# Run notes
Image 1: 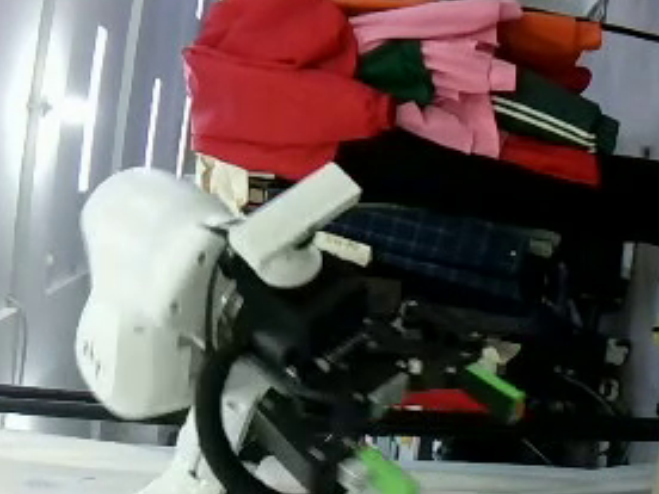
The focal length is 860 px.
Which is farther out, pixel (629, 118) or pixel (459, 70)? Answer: pixel (629, 118)
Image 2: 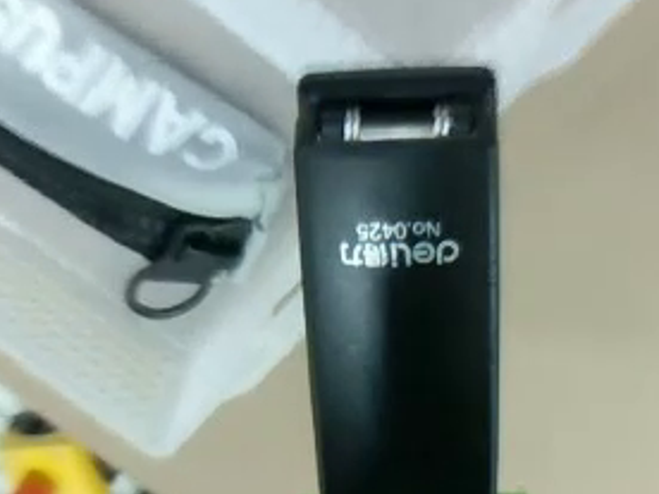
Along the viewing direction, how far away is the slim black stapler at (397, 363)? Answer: about 11 centimeters
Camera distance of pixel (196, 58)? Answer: about 42 centimeters
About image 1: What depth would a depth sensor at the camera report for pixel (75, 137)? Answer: about 464 centimeters
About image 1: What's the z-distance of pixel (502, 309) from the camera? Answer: about 194 centimeters
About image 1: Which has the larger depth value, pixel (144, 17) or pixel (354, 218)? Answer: pixel (144, 17)
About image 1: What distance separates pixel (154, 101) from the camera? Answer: about 592 centimeters
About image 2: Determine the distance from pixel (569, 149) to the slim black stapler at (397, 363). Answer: about 34 centimeters
